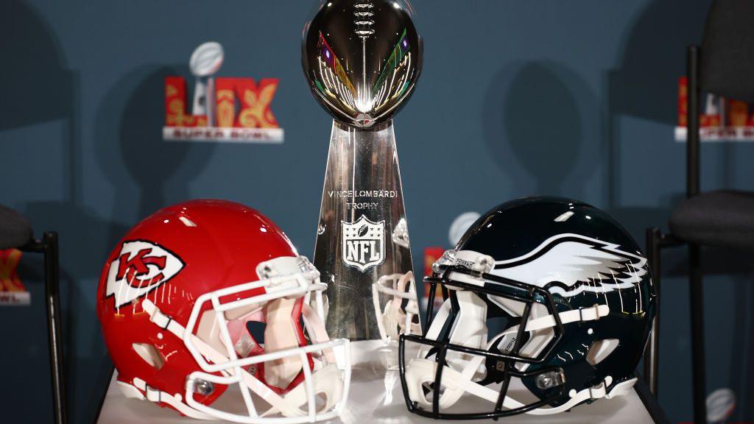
Which one is more distant from the lens: the trophy stem or the red football helmet? Reply in plain English.
Answer: In terms of distance to the camera, between the trophy stem and the red football helmet the larger belongs to the trophy stem.
I'm about to grab the red football helmet. How wide is it in m? Reply in plain English.
Answer: Measured across, the red football helmet comes to 0.26 m.
Quick check: the trophy stem wider than 0.077 m? Answer yes or no.
Answer: Yes
